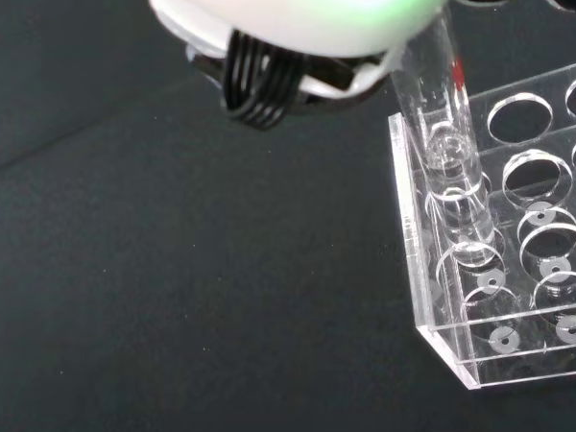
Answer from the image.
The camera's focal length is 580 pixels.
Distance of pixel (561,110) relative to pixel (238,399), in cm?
Best guess: 18.4cm.
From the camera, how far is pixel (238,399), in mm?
Close to 276mm.
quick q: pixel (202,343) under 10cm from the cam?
No
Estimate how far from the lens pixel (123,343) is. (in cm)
About 32.4cm.
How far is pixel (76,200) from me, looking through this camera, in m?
Maybe 0.398m.
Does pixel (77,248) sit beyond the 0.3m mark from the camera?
Yes
